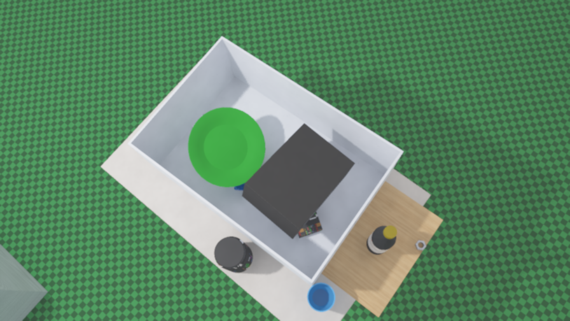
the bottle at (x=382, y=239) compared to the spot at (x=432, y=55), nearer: the bottle at (x=382, y=239)
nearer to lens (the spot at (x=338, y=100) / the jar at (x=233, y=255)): the jar at (x=233, y=255)
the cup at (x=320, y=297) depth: 4 ft
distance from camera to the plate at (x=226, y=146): 4 ft
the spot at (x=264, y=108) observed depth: 5 ft
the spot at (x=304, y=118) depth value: 4 ft
